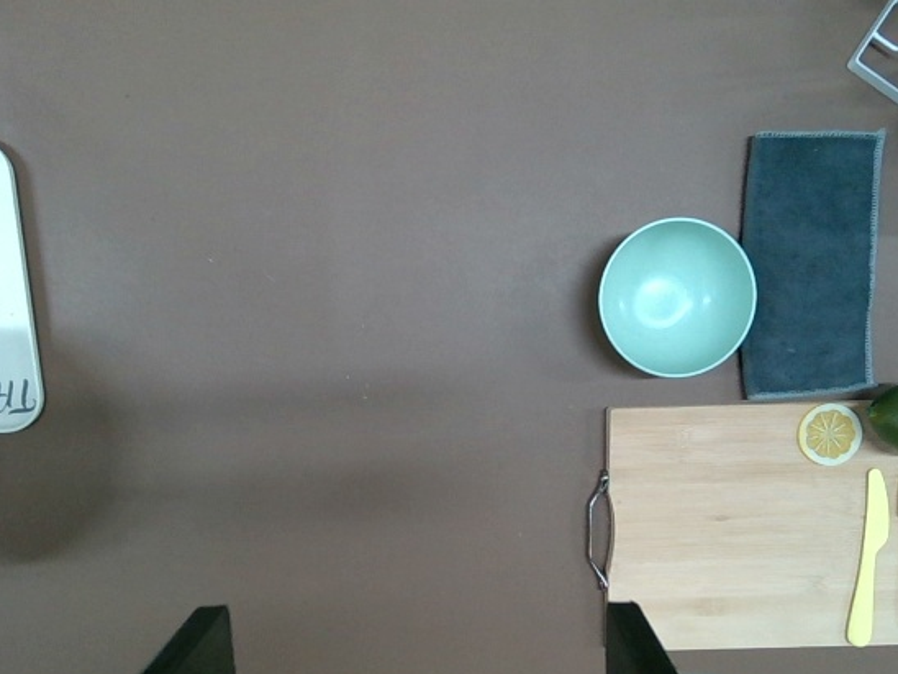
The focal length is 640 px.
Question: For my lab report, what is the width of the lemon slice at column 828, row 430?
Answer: roughly 60 mm

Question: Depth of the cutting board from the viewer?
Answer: About 595 mm.

